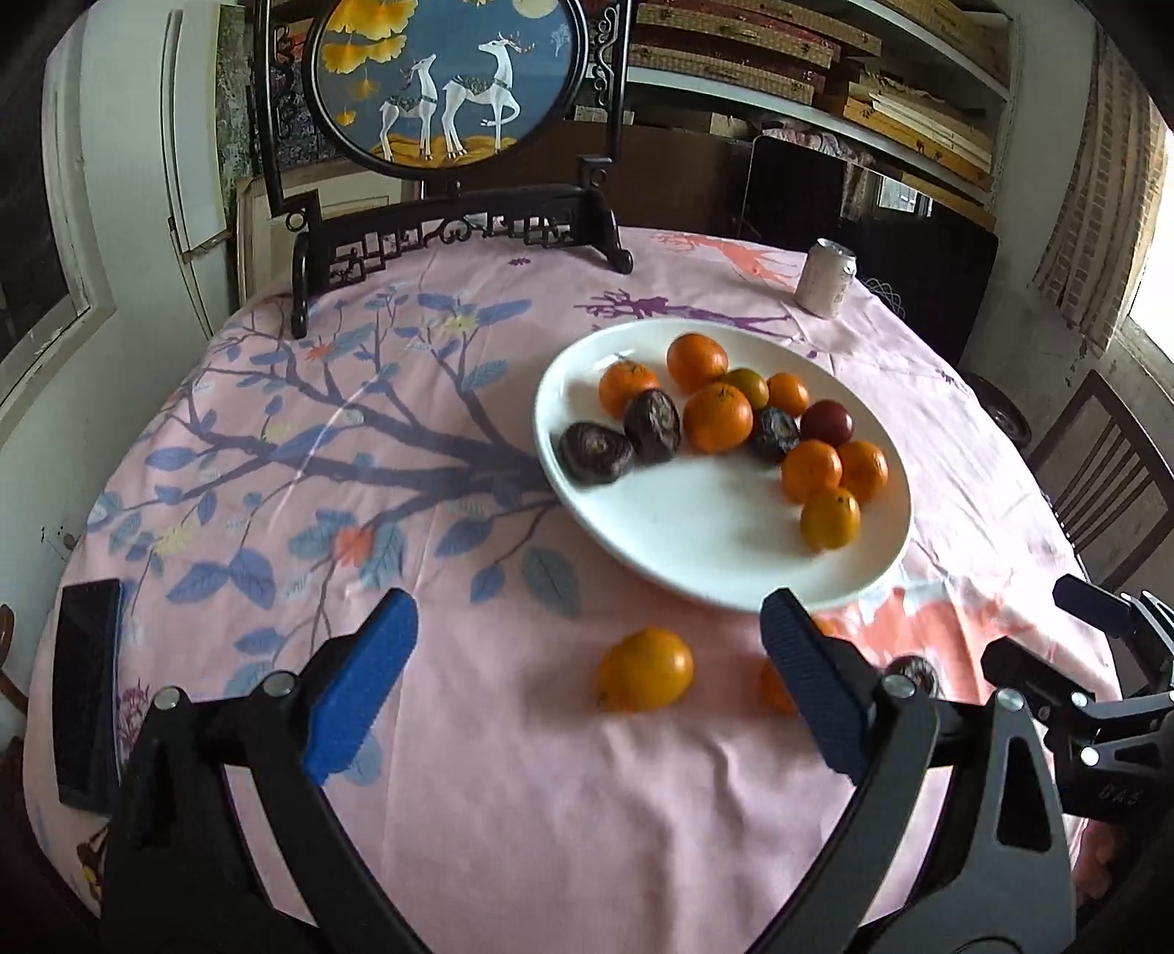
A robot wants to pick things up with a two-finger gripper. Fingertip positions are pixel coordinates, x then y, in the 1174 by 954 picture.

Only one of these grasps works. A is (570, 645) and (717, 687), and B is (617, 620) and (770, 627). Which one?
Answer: A

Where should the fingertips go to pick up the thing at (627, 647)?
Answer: [[588, 644], [697, 710]]

